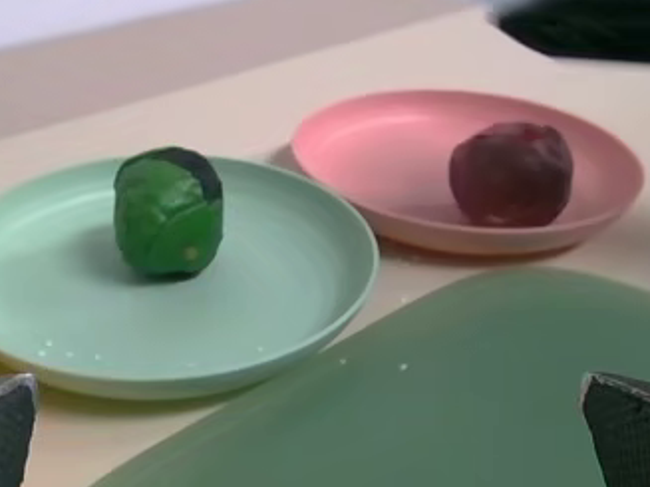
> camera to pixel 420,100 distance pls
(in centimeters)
54.3 cm
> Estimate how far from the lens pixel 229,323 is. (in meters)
0.339 m
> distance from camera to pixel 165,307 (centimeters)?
34.7 cm
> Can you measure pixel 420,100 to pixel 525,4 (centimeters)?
17.5 cm
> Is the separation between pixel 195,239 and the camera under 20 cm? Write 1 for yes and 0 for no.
0
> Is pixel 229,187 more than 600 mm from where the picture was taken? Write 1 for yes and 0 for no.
0
